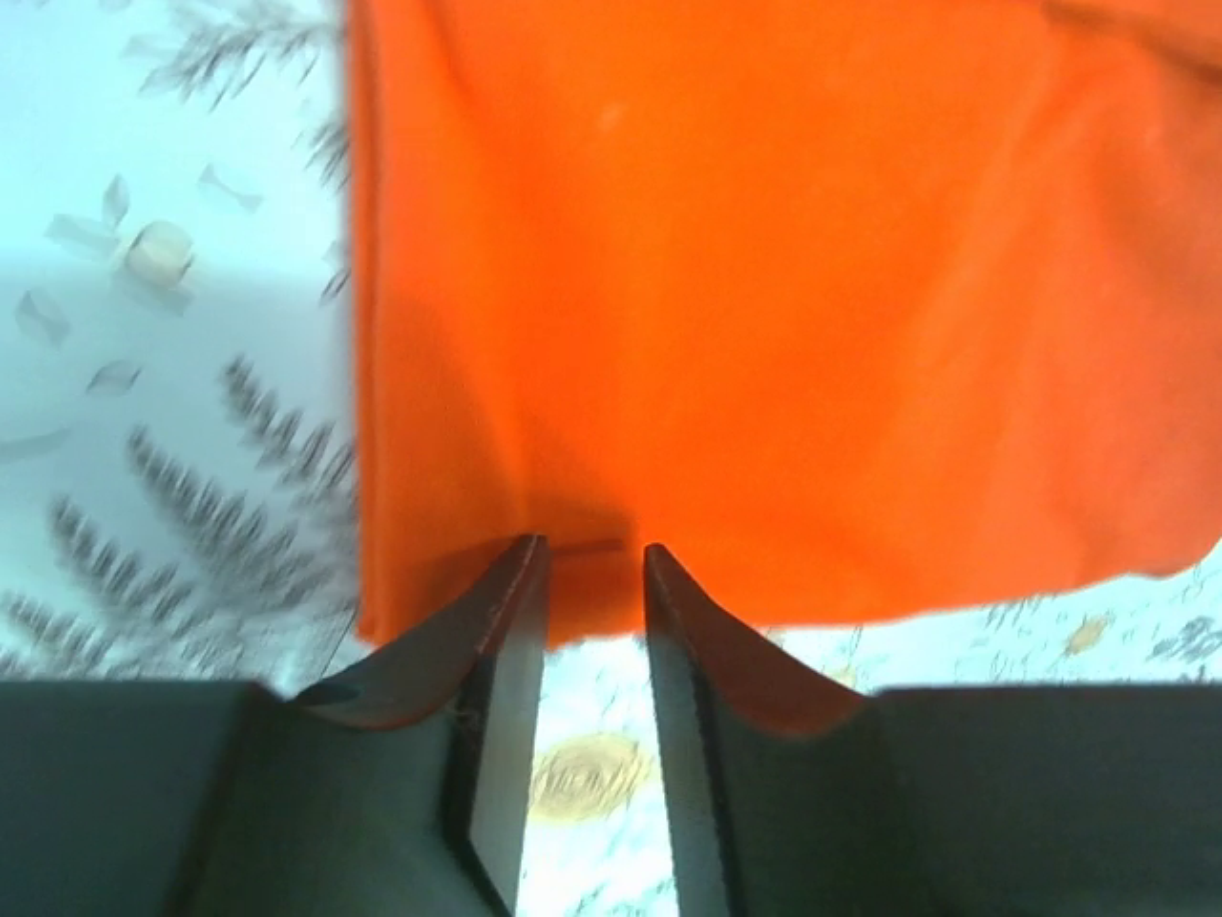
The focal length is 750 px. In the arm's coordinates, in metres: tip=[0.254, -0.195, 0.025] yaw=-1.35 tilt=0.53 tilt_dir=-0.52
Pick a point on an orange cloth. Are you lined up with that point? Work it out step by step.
Orange cloth: at (825, 297)
Where the gripper would land: (574, 533)
Error right in the image ≈ 0.052 m
Error up in the image ≈ 0.046 m
Image right, in the arm's axes = (cos(yaw), sin(yaw)) = (cos(-1.35), sin(-1.35)) = (0.219, -0.976)
Image up, in the arm's axes = (-sin(yaw), cos(yaw)) = (0.976, 0.219)
Move = error right × image right + error up × image up = 0.052 × (0.219, -0.976) + 0.046 × (0.976, 0.219) = (0.056, -0.041) m
New position = tip + move = (0.254, -0.195) + (0.056, -0.041) = (0.310, -0.236) m
Distance to move = √(0.056² + (-0.041)²) = 0.069 m
Lined up (within 0.02 m)? 0.069 ≥ 0.02, so no
